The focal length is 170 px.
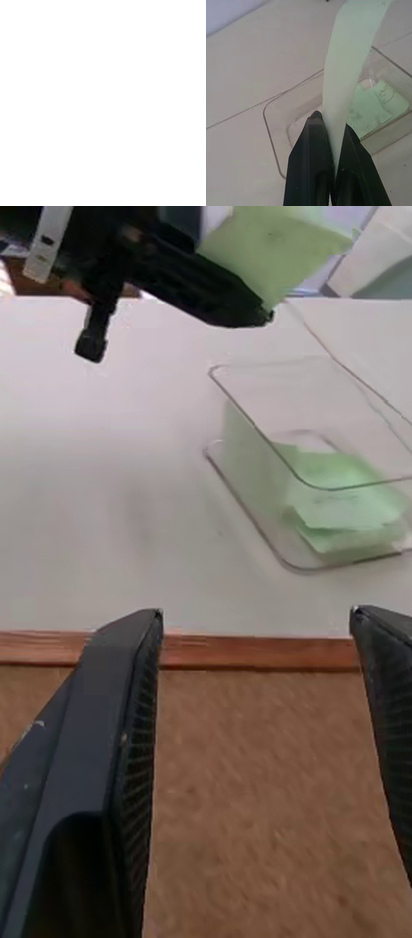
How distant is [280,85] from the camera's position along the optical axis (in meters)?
0.303

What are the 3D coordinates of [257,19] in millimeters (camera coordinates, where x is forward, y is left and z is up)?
(499, 153, 248)

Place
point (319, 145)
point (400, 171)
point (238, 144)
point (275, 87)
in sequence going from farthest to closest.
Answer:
1. point (275, 87)
2. point (238, 144)
3. point (400, 171)
4. point (319, 145)

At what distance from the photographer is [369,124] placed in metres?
0.198

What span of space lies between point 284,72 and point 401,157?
0.231 metres

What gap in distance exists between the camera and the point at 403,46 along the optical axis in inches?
9.72

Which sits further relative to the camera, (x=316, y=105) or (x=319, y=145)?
(x=316, y=105)

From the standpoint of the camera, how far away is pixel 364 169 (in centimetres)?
6.0

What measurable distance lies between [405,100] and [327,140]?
0.532 feet

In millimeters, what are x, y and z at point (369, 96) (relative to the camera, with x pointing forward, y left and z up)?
(216, -77, 8)

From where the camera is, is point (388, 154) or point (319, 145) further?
point (388, 154)

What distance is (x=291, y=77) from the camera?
302 mm

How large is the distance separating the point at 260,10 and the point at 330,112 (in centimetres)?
56.1

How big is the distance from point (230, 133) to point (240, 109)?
47 millimetres

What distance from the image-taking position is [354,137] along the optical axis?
0.071 m

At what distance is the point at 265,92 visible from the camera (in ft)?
1.012

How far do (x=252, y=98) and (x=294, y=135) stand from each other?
12.9 cm

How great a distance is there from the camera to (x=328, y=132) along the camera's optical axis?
0.242 ft

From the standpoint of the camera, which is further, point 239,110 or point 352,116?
point 239,110

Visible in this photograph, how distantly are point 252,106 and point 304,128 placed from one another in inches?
9.78

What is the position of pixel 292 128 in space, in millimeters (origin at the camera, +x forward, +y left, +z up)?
(241, 23, -36)

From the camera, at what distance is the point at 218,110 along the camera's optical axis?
33.7 cm

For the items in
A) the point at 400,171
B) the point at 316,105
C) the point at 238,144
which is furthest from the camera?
the point at 238,144
